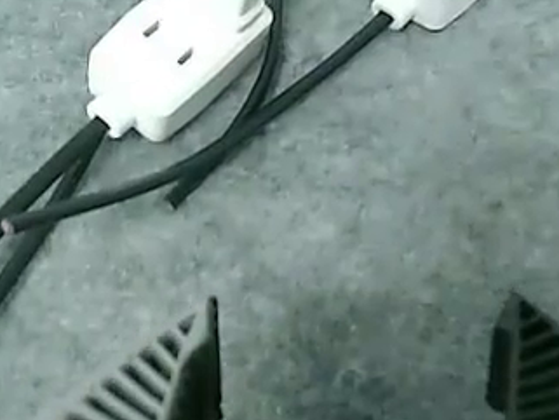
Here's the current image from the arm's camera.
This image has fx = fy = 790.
Point (141, 138) is how far from the camera?
=> 18.6cm
Estimate depth: point (124, 206).
=> 17.8cm
Answer this for the image: point (448, 47) closer to the camera than point (387, 354)? Yes or no?
=> No
what is distance of point (91, 176) to the camera
=> 18.2cm
How far is point (377, 166) from me, looking through this camera?
=> 17.6cm
depth of point (455, 239)
=> 16.9cm
Tell me how far it is between point (91, 176) and point (448, 47).
=> 9.0cm
In three-dimensional space, how far apart are point (455, 239) and point (387, 354)?
=> 2.9cm
